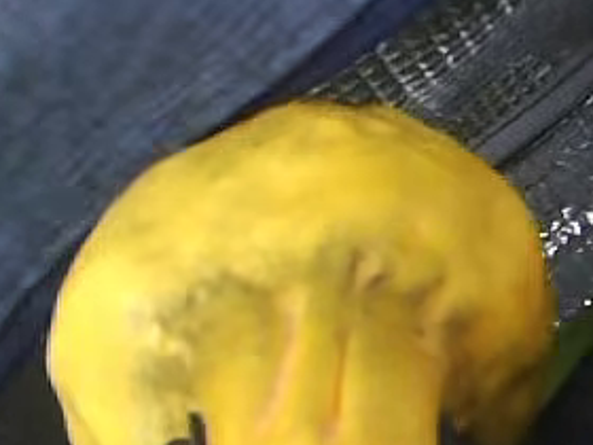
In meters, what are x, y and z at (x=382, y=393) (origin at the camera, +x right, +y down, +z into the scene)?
(0.009, 0.017, 0.105)

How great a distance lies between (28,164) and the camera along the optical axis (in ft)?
0.555

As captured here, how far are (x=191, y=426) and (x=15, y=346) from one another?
7.7cm

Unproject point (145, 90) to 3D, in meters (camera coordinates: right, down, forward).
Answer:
(-0.024, -0.021, 0.165)

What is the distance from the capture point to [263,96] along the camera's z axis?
6.36 inches

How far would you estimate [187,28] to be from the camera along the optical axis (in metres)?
0.162

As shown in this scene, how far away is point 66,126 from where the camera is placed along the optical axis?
167 millimetres

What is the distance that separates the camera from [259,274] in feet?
0.380

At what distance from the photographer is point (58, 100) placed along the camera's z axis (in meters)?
0.166

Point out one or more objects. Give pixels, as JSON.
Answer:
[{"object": "pear", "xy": [303, 301]}]

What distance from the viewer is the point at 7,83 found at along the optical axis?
0.540 feet

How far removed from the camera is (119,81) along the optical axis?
0.165 metres
